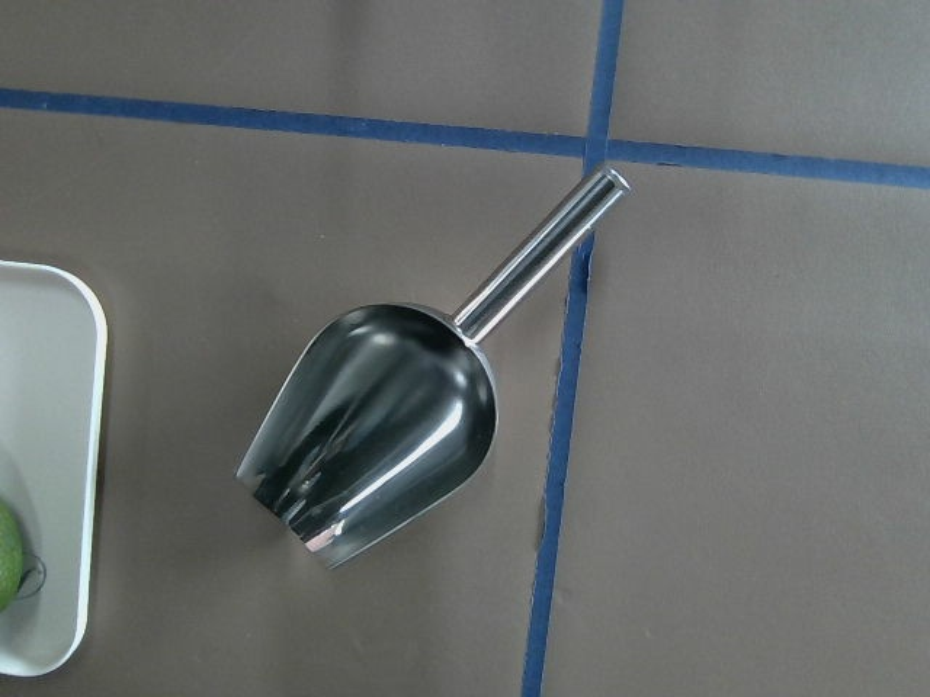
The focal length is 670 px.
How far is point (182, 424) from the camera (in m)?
0.36
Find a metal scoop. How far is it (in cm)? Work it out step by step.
Location: (379, 424)
Opposite edges: (281, 517), (621, 177)
Span in pixels = √((621 - 281)² + (517 - 177)²) = 481 px
Real span ≈ 23.5 cm
Depth = focal length · real span / span in pixels = 670 · 23.5 / 481 = 32.7 cm
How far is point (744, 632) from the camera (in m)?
0.35
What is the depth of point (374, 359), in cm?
31.2
